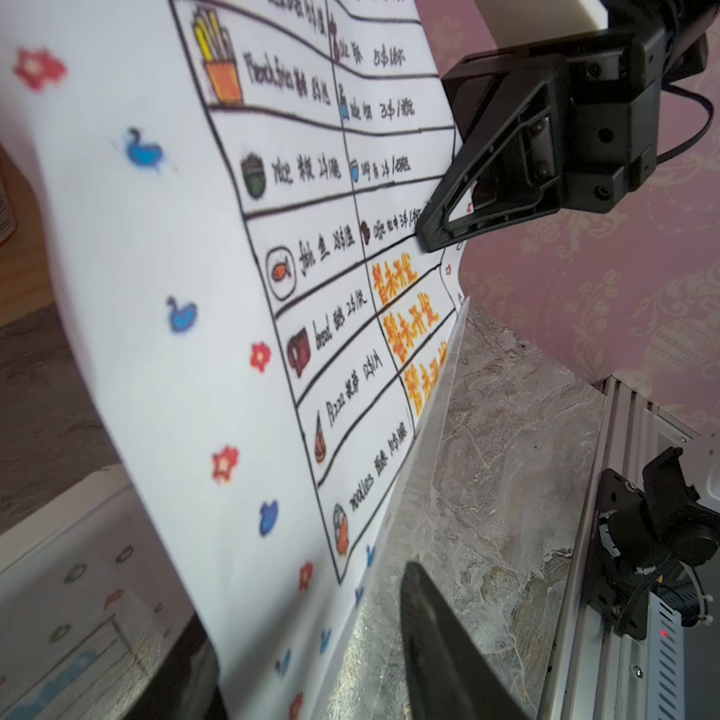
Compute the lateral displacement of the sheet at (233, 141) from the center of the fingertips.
Probably 17 millimeters left.

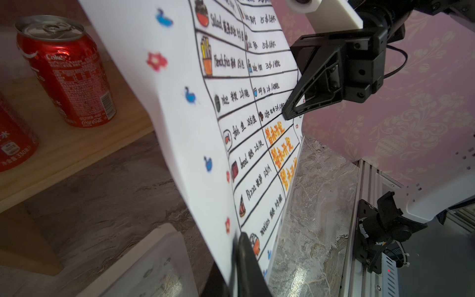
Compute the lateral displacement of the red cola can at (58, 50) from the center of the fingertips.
Probably 179 millimeters left.

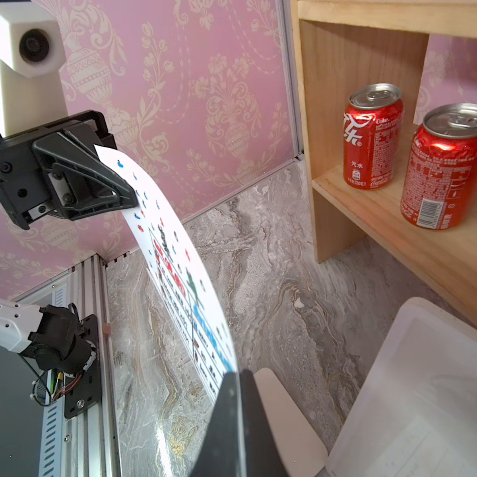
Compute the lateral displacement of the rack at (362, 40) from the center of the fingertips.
Probably 155 millimeters right.

